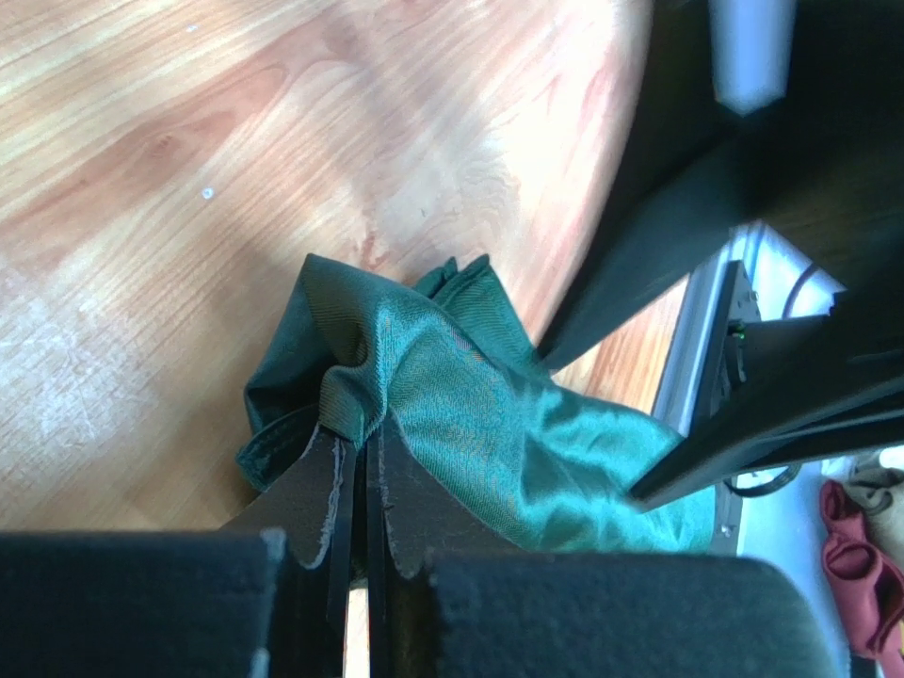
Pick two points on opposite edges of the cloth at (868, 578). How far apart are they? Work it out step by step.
Real size: about 7.2 cm
Opposite edges: (831, 591), (898, 568)
Size in pixels = sqrt((898 - 831)^2 + (591 - 568)^2) = 71 px
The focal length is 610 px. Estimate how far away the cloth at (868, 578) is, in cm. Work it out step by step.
Distance from the camera = focal length * real size / size in pixels = 610 * 7.2 / 71 = 61.9 cm
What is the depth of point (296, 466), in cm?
10.2
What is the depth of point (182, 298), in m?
0.152
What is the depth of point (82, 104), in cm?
13.9
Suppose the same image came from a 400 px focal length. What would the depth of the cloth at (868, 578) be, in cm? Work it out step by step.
Distance from the camera = focal length * real size / size in pixels = 400 * 7.2 / 71 = 40.6 cm
